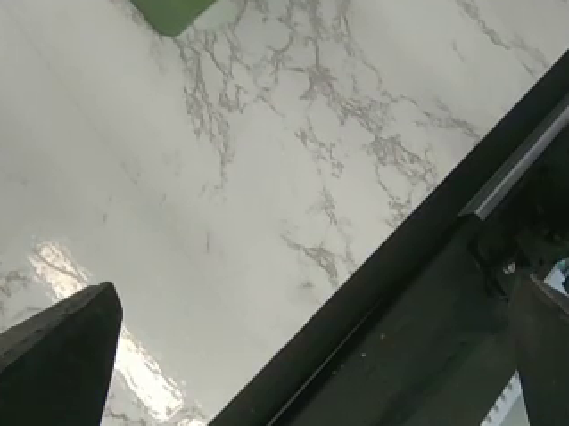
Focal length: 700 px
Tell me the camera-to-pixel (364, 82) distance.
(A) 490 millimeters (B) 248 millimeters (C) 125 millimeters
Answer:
A
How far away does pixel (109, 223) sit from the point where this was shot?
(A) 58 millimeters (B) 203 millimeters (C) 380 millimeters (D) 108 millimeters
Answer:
C
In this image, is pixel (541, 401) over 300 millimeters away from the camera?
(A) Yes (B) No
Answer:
B
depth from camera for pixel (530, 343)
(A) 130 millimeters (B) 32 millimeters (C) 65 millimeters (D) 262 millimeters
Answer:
A
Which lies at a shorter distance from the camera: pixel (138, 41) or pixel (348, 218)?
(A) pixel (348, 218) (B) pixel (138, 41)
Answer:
B
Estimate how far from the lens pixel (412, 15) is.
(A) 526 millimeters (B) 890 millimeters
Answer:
A
